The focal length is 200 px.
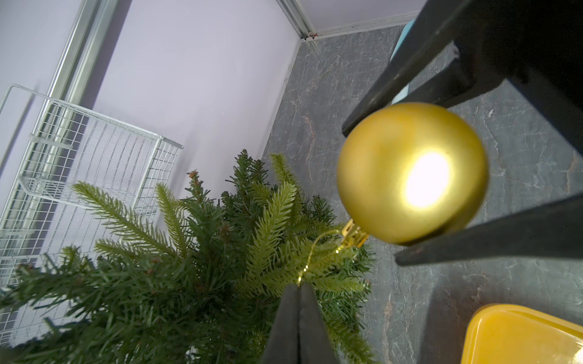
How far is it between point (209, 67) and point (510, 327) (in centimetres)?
67.0

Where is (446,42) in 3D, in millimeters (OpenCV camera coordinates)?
(49, -41, 65)

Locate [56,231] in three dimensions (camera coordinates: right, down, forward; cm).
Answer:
(-40.0, 8.2, 34.3)

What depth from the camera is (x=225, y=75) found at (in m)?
0.505

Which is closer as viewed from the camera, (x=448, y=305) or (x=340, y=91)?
(x=448, y=305)

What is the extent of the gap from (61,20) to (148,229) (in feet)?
1.134

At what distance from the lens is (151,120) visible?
0.414 m

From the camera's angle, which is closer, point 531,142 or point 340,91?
point 531,142

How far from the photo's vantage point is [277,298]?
177mm

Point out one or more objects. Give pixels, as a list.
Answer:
- gold bauble [411,173]

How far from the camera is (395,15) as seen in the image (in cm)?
46.7

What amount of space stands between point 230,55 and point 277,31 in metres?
0.177

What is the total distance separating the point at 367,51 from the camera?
0.487 metres

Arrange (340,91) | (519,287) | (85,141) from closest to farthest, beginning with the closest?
1. (519,287)
2. (85,141)
3. (340,91)

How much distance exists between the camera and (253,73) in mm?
564

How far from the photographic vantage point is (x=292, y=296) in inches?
3.28

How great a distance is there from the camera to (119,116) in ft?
1.232

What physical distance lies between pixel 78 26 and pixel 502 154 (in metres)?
0.660
